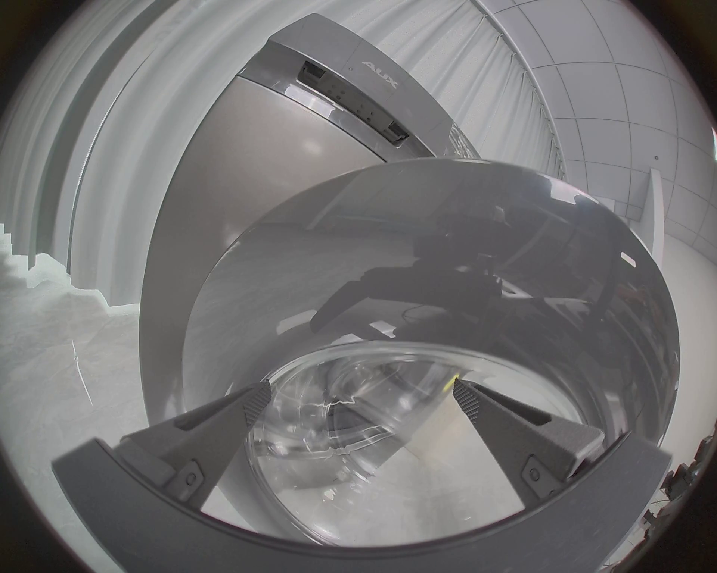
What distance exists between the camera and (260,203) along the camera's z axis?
0.147m

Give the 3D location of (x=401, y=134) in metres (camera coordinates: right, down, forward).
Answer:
(0.044, -0.152, 0.161)

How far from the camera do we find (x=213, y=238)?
0.141m

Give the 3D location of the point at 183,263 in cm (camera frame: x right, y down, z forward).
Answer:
(-15.5, -2.0, 13.6)

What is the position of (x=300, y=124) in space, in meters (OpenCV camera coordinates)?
(-0.049, -0.139, 0.133)

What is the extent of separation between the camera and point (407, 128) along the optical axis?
0.156 m

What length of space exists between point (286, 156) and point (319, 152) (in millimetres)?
29

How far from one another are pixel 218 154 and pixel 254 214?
2.42 inches

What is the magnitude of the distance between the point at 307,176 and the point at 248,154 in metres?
0.055

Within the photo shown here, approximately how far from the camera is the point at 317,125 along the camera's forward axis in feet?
0.452

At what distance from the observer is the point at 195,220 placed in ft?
0.426

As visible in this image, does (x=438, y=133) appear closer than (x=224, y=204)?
No

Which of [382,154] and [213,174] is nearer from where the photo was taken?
[213,174]

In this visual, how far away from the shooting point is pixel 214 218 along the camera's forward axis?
0.446 ft

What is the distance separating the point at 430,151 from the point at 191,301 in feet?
0.934

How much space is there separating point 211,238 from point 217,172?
56 millimetres

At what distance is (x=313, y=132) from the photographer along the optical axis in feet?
0.457

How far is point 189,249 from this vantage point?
13.5cm

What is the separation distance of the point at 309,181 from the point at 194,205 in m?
0.102

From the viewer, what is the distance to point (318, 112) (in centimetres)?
13.3
